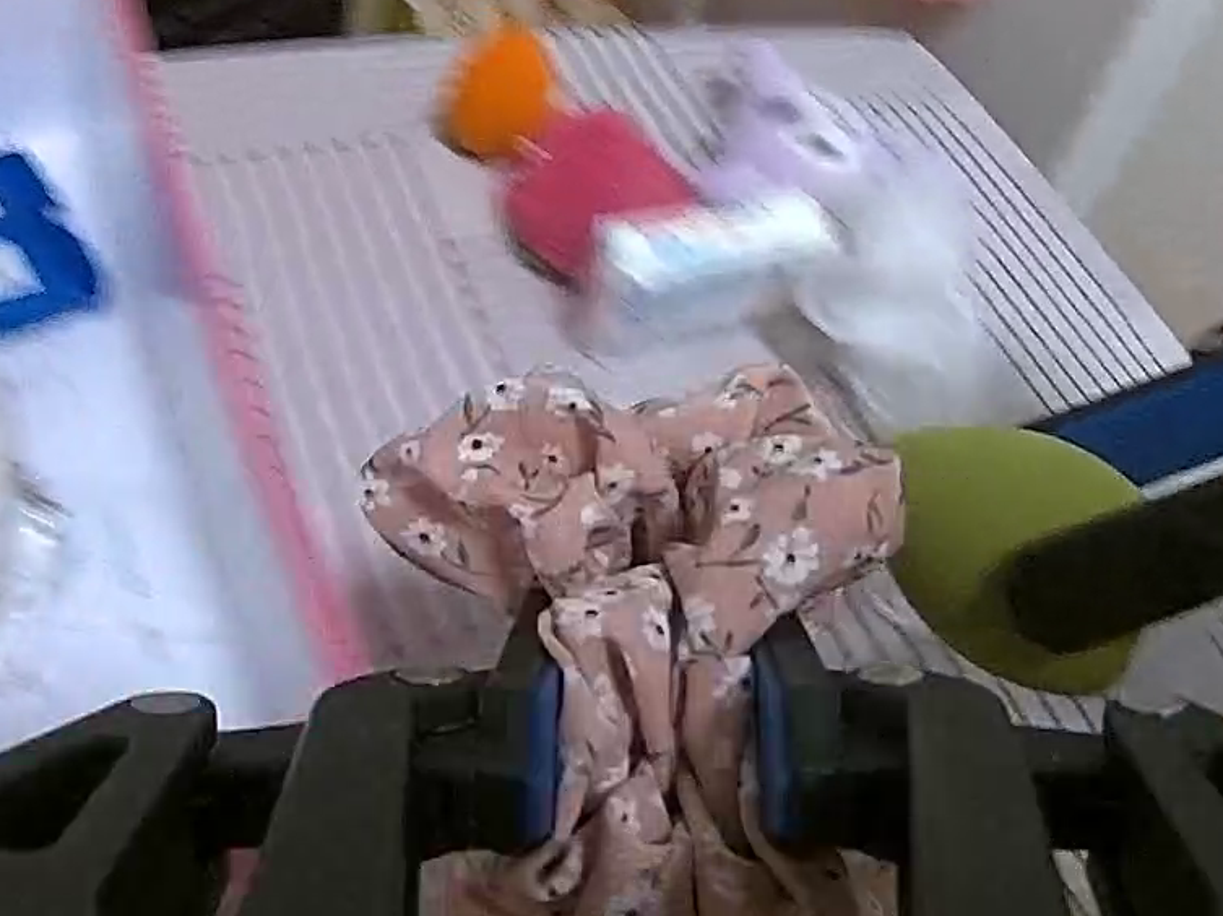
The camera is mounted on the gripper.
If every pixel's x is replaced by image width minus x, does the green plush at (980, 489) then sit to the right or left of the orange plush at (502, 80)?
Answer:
left
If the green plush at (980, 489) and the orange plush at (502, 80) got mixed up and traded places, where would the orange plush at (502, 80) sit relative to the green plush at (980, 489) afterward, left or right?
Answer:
right
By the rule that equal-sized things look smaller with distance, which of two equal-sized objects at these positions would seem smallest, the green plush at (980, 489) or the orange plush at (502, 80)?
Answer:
the orange plush
